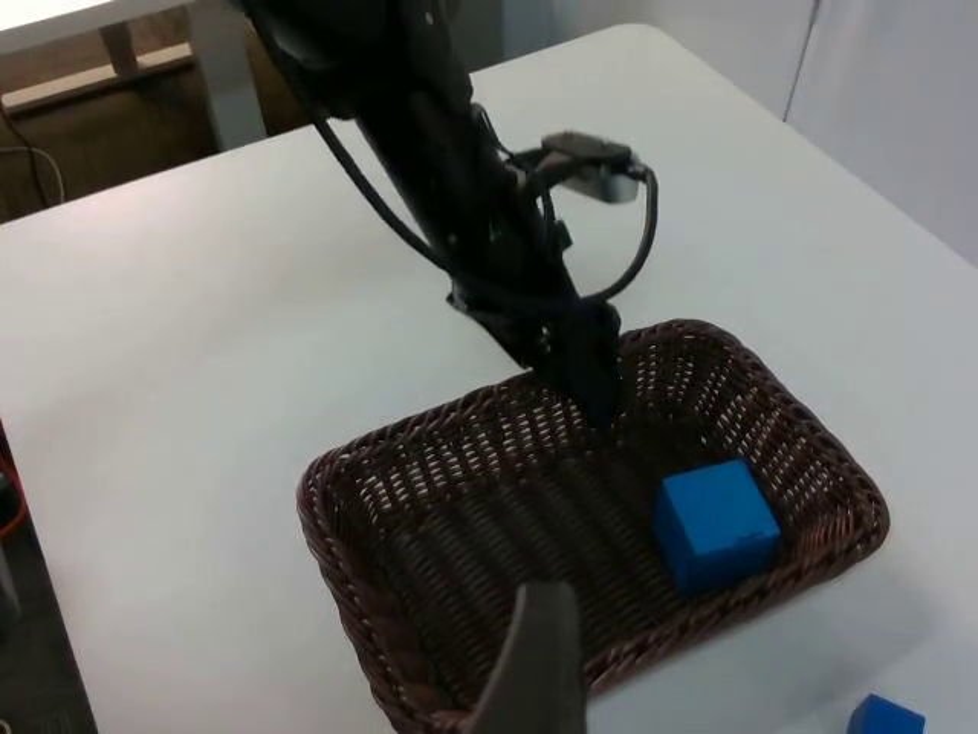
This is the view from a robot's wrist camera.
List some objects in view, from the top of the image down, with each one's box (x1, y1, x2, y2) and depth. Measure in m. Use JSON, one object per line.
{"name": "brown wicker basket", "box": [300, 321, 889, 731], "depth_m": 0.572}
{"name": "blue cube", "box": [653, 460, 781, 595], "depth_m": 0.507}

